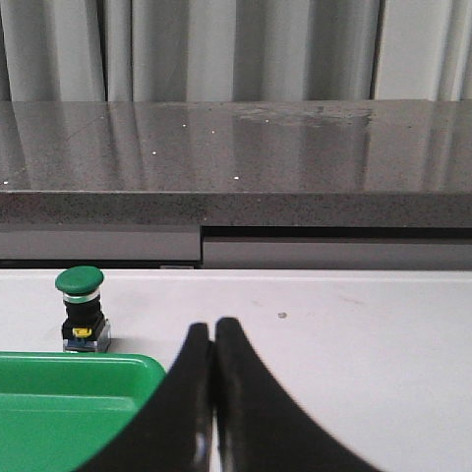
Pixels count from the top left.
Tell me: which way should the gripper move sideways to line up with the green tray located at (x=6, y=412), left or right?
left
Please state how far the green button located at (x=82, y=279) has to travel left/right, up/down and forward/back, in directions relative to the camera, to get to the green tray located at (x=6, y=412).
left: 4.7 centimetres, then down: 9.4 centimetres, then back: 3.0 centimetres
